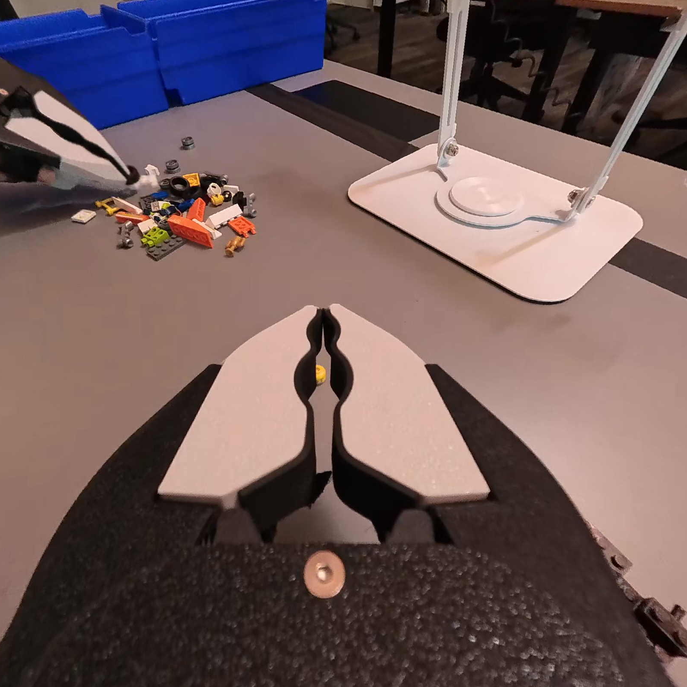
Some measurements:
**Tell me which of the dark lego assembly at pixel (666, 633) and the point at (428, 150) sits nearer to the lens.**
The dark lego assembly at pixel (666, 633)

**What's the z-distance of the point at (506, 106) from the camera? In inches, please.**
88 inches

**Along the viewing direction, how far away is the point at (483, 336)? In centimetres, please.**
24 centimetres

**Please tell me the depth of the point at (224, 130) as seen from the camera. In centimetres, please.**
45 centimetres

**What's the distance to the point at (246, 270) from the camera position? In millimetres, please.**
282 millimetres

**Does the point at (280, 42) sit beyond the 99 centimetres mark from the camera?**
No

